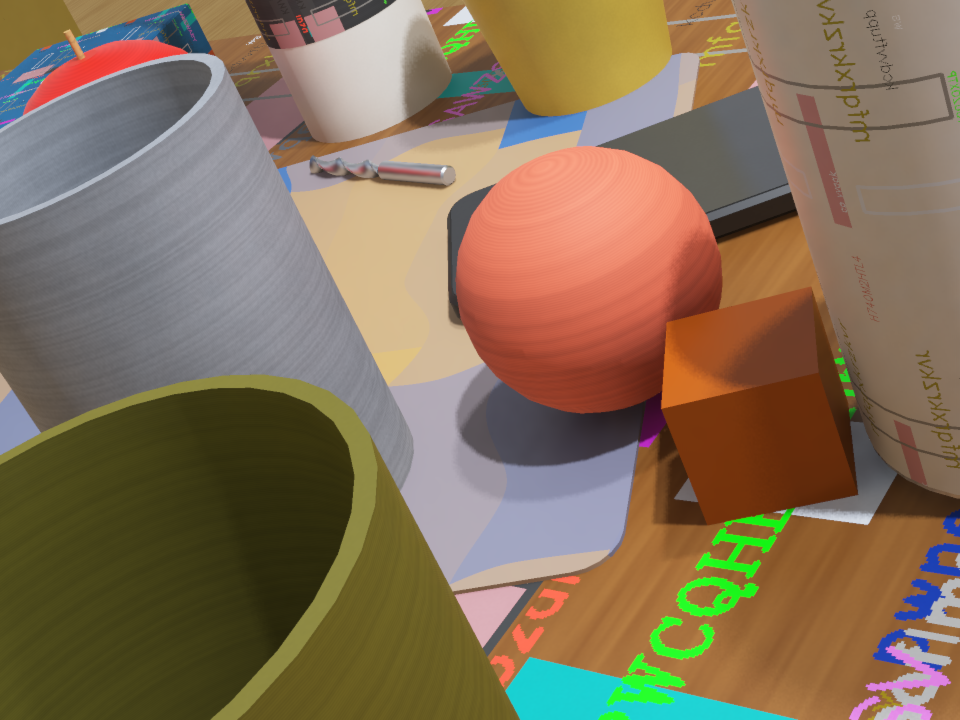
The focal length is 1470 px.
farther from viewpoint pixel (107,114) vs the ball @ (584,276) - Pixel (107,114).
lens-to-pixel (700,273) distance - 31.0 cm.
the block @ (758,408)–the ball @ (584,276) distance - 4.7 cm.
nearest pick (the block @ (758,408), pixel (196,24)) - The block @ (758,408).
sensor-to-pixel (430,14) distance - 64.4 cm.
distance from pixel (430,14) to pixel (64,266) - 38.5 cm.
measured depth of pixel (750,180) - 38.6 cm.
